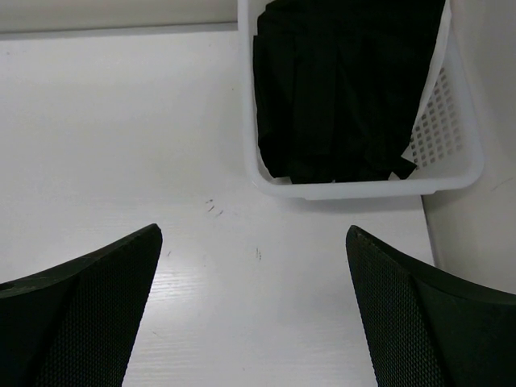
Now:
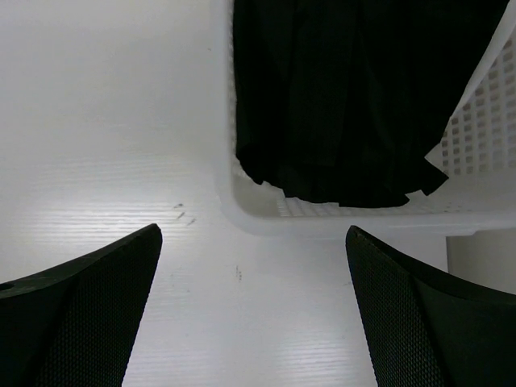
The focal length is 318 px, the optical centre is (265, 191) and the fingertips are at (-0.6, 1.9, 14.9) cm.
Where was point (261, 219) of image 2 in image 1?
[278, 185]
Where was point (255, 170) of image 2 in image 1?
[271, 163]
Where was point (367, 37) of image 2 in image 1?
[345, 69]
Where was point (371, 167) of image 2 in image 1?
[356, 151]
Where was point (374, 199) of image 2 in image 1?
[361, 175]
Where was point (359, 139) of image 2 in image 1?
[346, 133]
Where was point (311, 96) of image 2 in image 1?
[309, 108]
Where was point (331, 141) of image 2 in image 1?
[326, 136]
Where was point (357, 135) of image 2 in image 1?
[344, 131]
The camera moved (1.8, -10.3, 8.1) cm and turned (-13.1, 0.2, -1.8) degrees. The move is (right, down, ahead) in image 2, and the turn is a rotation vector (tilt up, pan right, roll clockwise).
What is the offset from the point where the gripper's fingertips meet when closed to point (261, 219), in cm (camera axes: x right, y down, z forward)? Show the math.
Match in image 1: (278, 185)
Lens distortion: small
Without the rotation = (278, 185) rotated by (13.1, -0.2, 1.8) degrees = (279, 111)
Parallax in y = 111 - 219 = -108 px
Pixels from centre = 111 - 191 = -80 px
Depth = (focal length · move down - pixels from centre · move ahead) / parallax = (318 · (-10.3) - (-80) · 8.1) / (-108) = (-3275.4 - (-648)) / (-108) = -2627.4 / (-108) = 24.3 cm
Right of the camera = (x - centre x) · depth / focal length = (261 - 265) · 24.3 / 318 = -0.3 cm
Down from the camera = (y - centre y) · depth / focal length = (219 - 191) · 24.3 / 318 = 2.1 cm
Offset = (right, down, depth) - fingertips = (-0.3, 2.1, 24.3) - (-0.6, 1.9, 14.9) = (0.3, 0.2, 9.4) cm
Between the fingers? no
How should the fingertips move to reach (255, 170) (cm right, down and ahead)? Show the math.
Match in image 1: (271, 163)
Lens distortion: small
Without the rotation = (271, 163) rotated by (13.1, -0.2, 1.8) degrees = (272, 87)
Parallax in y = 87 - 170 = -83 px
Pixels from centre = 87 - 191 = -104 px
Depth = (focal length · move down - pixels from centre · move ahead) / parallax = (318 · (-10.3) - (-104) · 8.1) / (-83) = (-3275.4 - (-842.4)) / (-83) = -2433 / (-83) = 29.3 cm
Right of the camera = (x - centre x) · depth / focal length = (255 - 265) · 29.3 / 318 = -0.9 cm
Down from the camera = (y - centre y) · depth / focal length = (170 - 191) · 29.3 / 318 = -1.9 cm
Offset = (right, down, depth) - fingertips = (-0.9, -1.9, 29.3) - (-0.6, 1.9, 14.9) = (-0.3, -3.8, 14.4) cm
Between the fingers? no
